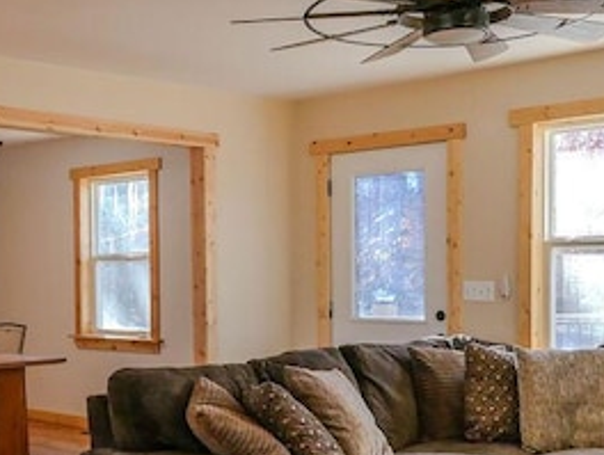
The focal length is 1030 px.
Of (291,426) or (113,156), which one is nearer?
(291,426)

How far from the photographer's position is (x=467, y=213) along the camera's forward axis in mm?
6144

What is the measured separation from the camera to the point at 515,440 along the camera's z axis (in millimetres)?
4710

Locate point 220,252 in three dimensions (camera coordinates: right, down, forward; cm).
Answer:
(-52, 16, 654)

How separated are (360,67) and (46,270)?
3978mm

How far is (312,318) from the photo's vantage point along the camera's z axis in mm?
6892

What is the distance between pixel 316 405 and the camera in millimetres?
4025

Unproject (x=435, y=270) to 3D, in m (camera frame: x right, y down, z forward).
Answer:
(0.81, 0.27, 6.28)

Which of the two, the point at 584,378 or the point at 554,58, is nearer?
the point at 584,378

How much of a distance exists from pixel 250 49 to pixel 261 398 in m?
2.24

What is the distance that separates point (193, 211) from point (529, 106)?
2.12 m

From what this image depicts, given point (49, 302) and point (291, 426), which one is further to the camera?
point (49, 302)

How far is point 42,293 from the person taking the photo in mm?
8788

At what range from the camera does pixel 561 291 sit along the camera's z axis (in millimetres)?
5849

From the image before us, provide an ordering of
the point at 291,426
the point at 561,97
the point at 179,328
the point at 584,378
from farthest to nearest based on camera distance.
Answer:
the point at 179,328
the point at 561,97
the point at 584,378
the point at 291,426

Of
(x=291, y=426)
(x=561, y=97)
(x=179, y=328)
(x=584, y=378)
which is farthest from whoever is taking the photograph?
(x=179, y=328)

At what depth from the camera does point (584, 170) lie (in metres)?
5.82

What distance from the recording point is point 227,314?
6579 millimetres

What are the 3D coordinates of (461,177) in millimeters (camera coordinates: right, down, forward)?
(932, -286, 6190)

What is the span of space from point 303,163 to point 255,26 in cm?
210

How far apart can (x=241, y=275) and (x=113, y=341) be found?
1.87m

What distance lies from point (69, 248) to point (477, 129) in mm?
3909

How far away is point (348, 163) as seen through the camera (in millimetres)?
6754
